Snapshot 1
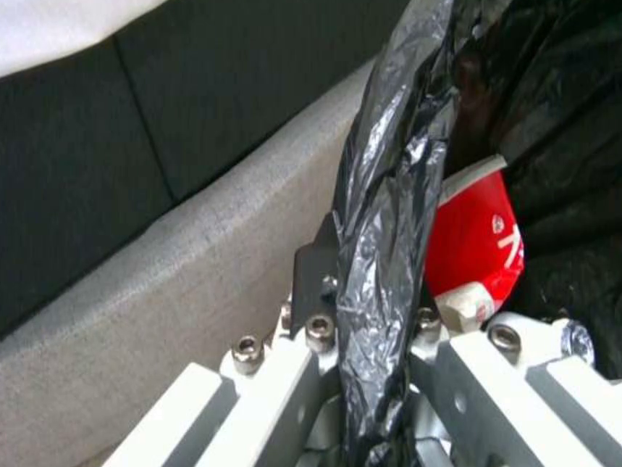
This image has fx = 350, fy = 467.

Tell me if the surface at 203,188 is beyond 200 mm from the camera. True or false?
True
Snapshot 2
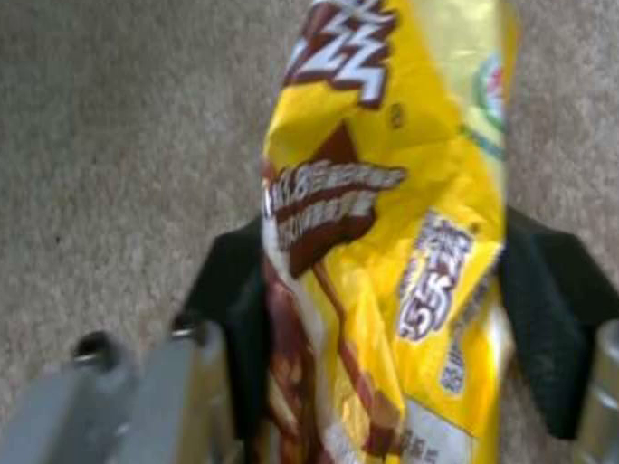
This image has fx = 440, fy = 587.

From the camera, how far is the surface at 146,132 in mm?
It's about 155 mm away.
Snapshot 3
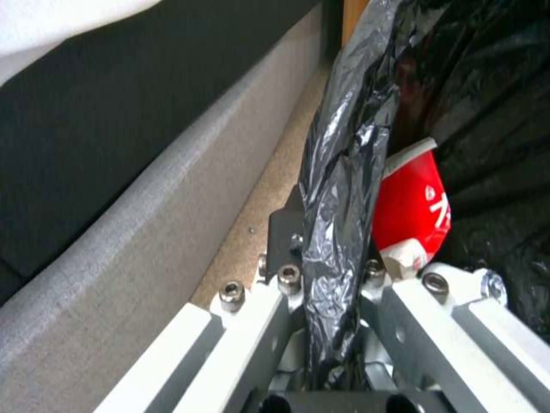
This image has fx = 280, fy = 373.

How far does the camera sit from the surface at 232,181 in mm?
The depth is 463 mm.
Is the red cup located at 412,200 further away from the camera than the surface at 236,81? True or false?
False
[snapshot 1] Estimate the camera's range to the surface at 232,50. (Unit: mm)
Roughly 277 mm from the viewpoint.
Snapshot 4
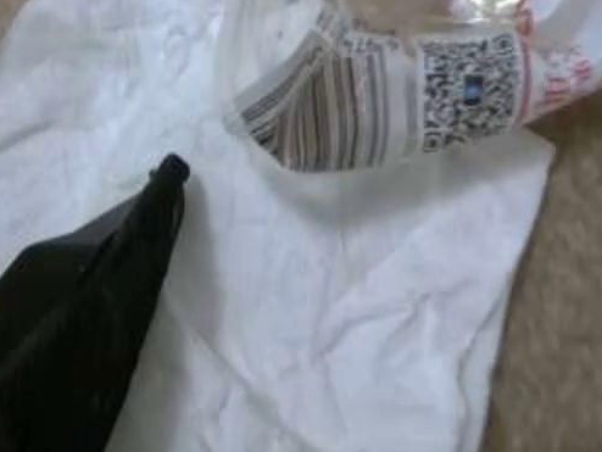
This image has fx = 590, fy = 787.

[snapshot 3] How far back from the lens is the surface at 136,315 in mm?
346 mm, roughly.
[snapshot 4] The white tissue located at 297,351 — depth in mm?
The camera is 127 mm from the white tissue located at 297,351.
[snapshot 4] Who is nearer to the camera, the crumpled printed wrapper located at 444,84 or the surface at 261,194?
The crumpled printed wrapper located at 444,84 is nearer.
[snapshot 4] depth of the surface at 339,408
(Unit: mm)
122 mm from the camera.
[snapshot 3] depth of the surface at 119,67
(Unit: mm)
265 mm, roughly.
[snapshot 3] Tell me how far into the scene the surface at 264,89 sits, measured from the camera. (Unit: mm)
About 489 mm from the camera.
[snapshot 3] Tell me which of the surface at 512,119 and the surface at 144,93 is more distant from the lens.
I'd go with the surface at 144,93.
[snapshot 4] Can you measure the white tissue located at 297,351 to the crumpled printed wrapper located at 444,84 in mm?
Around 51 mm.
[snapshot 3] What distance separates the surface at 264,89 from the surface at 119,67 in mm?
Approximately 266 mm.
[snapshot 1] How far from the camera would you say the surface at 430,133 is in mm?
It's roughly 101 mm from the lens.
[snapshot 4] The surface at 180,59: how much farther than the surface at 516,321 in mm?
Estimated 21 mm.
